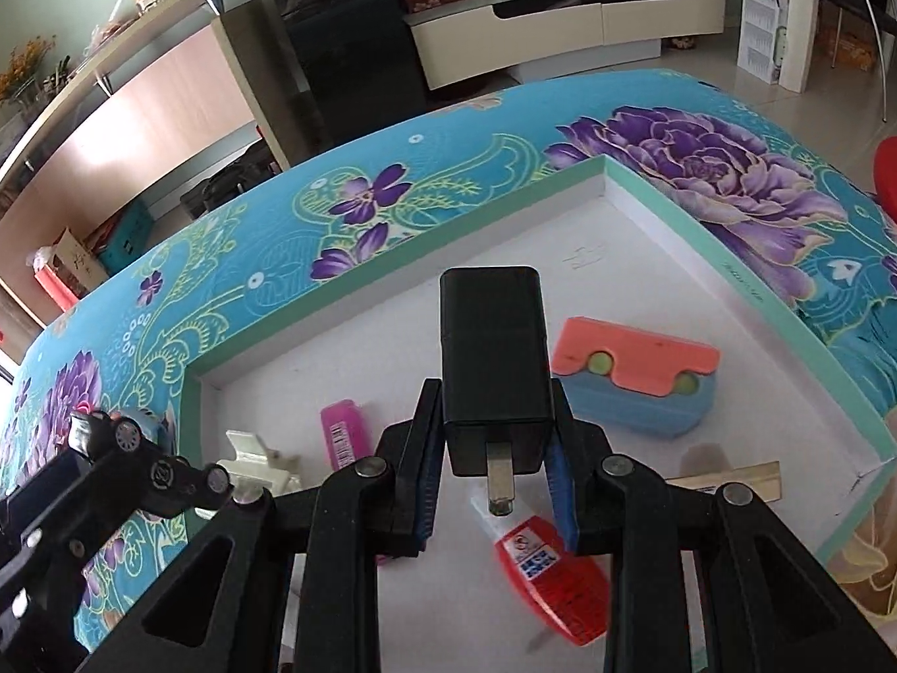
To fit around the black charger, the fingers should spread 2.6 cm.
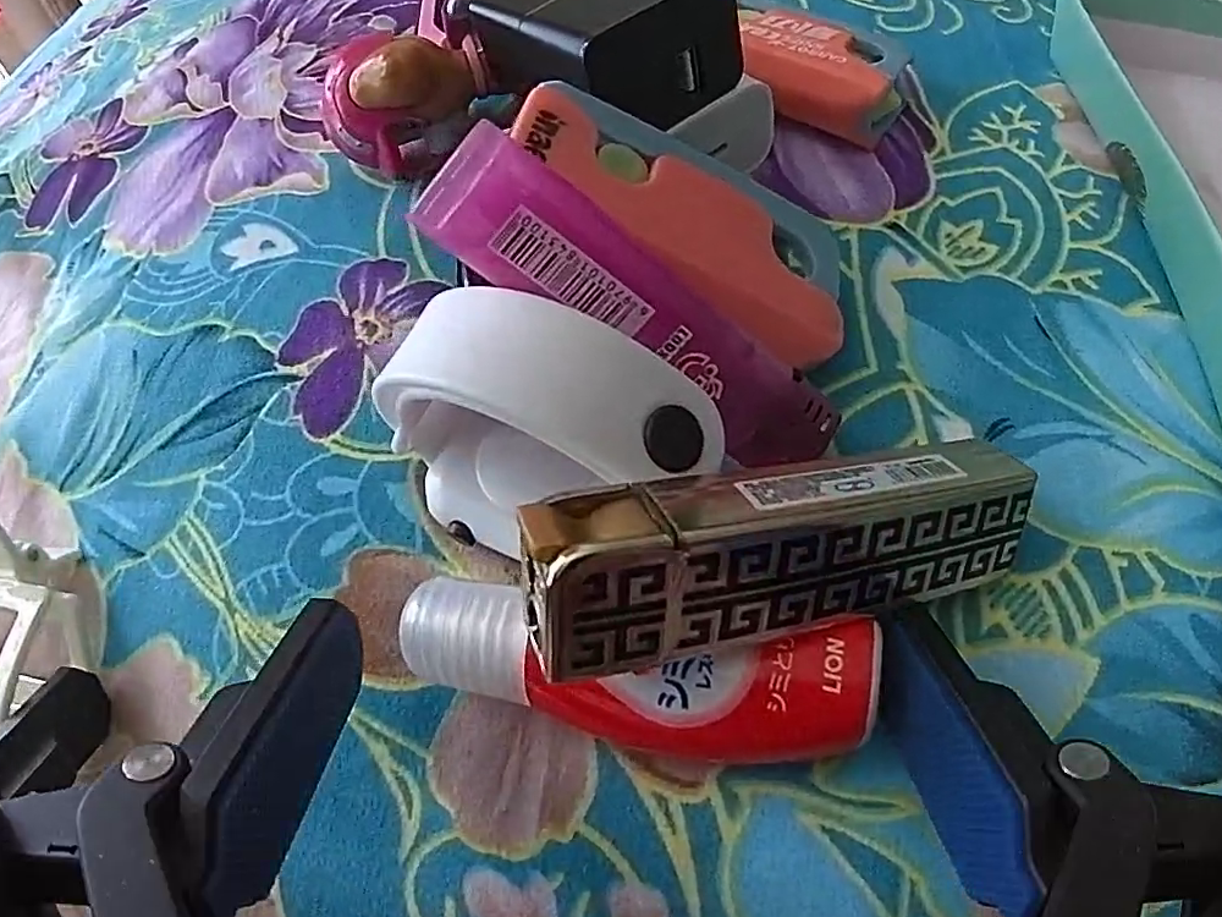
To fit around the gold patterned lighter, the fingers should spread 2.3 cm.
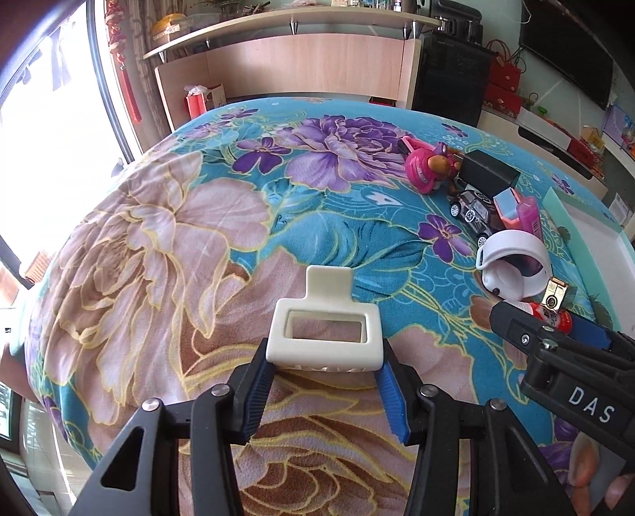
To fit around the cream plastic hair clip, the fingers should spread 5.0 cm.
